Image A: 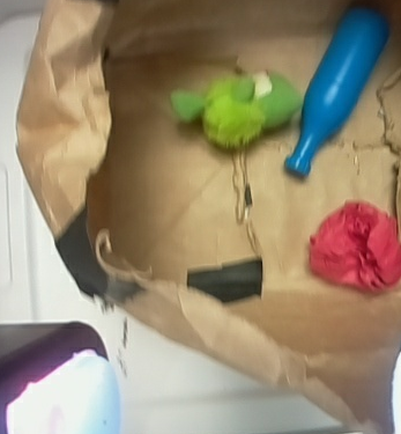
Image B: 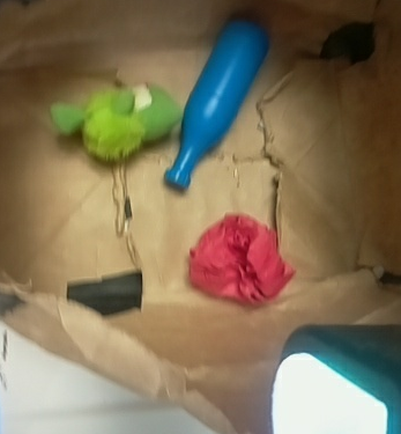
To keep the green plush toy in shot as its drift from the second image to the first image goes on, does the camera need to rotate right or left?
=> Right
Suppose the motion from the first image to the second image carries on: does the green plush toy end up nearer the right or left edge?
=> Left
